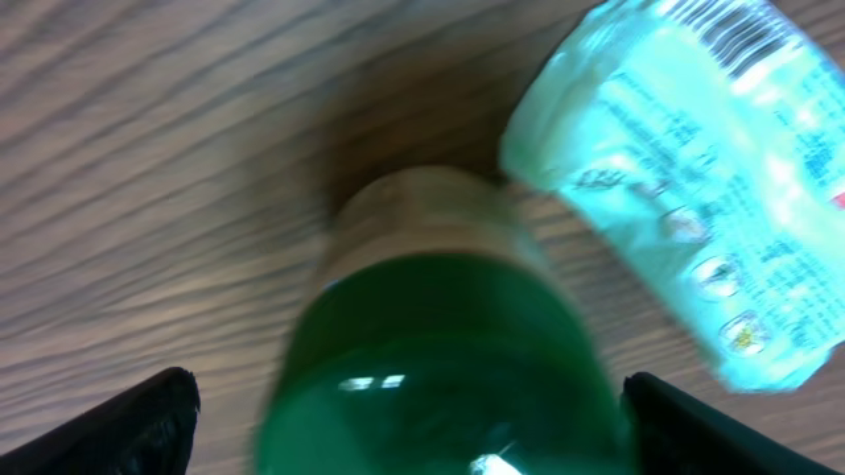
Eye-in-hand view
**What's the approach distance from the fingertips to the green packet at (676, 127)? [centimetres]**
3.2 centimetres

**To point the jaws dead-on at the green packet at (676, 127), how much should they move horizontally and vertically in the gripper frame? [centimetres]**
6.2 centimetres to the right, then 5.2 centimetres up

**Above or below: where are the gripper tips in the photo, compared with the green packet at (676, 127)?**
below

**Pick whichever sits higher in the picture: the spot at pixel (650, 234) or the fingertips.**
the spot at pixel (650, 234)

